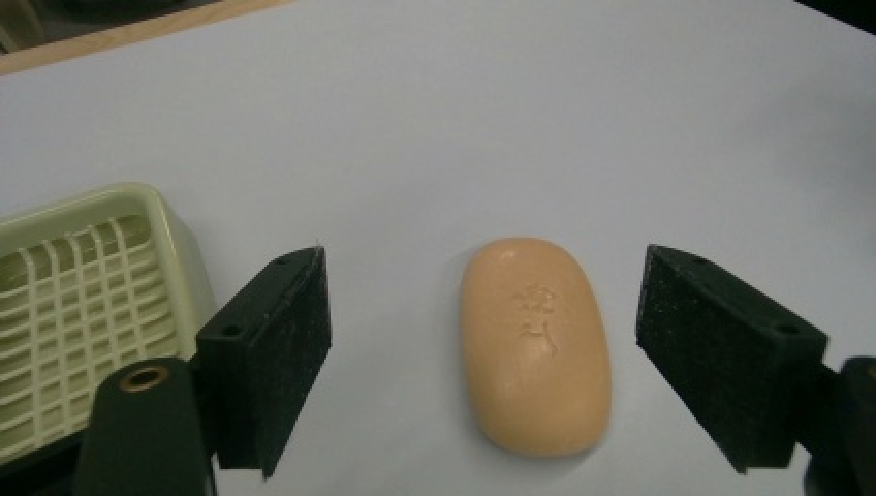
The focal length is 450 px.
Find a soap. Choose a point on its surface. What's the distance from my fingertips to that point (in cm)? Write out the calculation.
Where the fingertips would meet: pixel (476, 278), depth ~ 11.4 cm
Soap: pixel (534, 344), depth ~ 16.6 cm
Forward = object depth - fingertip depth = 16.6 - 11.4 = 5.2 cm
Right of the fingertips ~ 2.6 cm
Down from the fingertips ~ 2.8 cm
Total distance = sqrt(forward**2 + right**2 + down**2) = sqrt(5.2**2 + 2.6**2 + 2.8**2) = 6.5 cm
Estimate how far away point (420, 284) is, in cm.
20.9
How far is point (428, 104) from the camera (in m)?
0.287
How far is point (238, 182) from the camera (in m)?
0.244
